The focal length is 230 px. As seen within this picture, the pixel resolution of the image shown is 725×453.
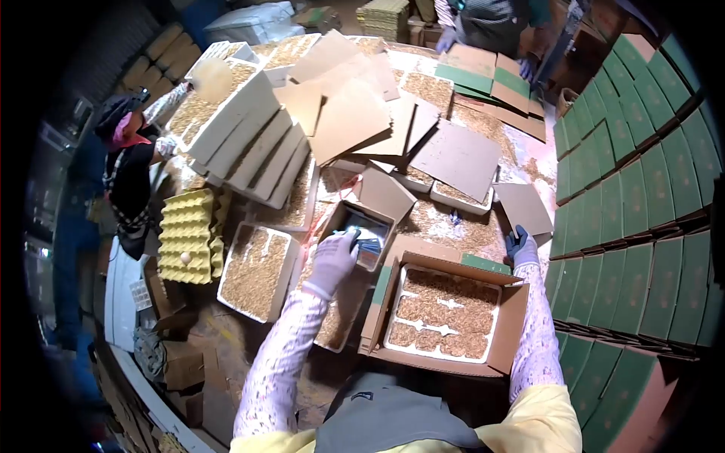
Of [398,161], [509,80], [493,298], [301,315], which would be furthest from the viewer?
[509,80]

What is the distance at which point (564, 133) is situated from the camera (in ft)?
2.294

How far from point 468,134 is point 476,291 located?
482 millimetres

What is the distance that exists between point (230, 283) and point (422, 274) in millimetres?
504

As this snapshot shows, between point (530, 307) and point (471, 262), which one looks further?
point (471, 262)

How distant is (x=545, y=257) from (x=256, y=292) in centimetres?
92.7

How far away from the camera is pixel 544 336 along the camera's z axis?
0.308m

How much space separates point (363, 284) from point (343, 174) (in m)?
0.374

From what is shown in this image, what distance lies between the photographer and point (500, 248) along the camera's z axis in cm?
67.9

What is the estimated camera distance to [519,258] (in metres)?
0.497

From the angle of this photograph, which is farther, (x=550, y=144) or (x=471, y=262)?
(x=550, y=144)

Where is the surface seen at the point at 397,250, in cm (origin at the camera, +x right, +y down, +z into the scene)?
(4.5, 5.1, 58.3)

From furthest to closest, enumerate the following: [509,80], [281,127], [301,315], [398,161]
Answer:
[509,80] → [398,161] → [281,127] → [301,315]

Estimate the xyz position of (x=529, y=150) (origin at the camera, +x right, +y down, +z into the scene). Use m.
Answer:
(0.606, -0.321, 0.756)

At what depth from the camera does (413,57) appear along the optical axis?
0.872m

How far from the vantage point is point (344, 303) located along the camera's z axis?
1.889 ft

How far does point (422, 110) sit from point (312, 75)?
1.270 feet

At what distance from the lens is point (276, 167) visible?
0.575 m

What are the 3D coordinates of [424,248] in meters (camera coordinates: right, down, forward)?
(0.115, 0.048, 0.590)

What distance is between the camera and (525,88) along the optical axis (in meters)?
0.747

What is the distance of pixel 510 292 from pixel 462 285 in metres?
0.129

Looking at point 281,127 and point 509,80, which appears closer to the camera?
point 281,127

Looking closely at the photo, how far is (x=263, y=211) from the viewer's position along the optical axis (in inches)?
26.11
